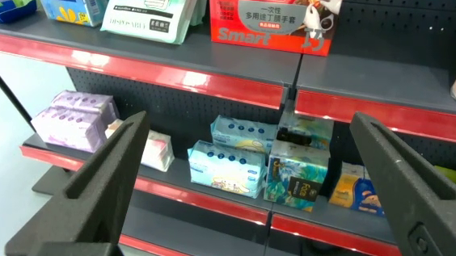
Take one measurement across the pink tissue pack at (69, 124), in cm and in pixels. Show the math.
Physical size ≈ 11.1 cm
Edges: (66, 146), (71, 110)
Size in the image = √((71 - 66)² + (146 - 110)²) = 36 px
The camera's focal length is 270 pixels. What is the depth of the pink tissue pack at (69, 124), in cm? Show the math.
Depth = focal length × physical size / size in the image = 270 × 11.1 / 36 = 83.2 cm
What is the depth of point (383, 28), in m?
0.601
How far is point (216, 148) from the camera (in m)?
0.735
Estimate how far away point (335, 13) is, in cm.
46.0
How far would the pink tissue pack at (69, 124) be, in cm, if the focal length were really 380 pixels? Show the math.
Depth = focal length × physical size / size in the image = 380 × 11.1 / 36 = 117.2 cm
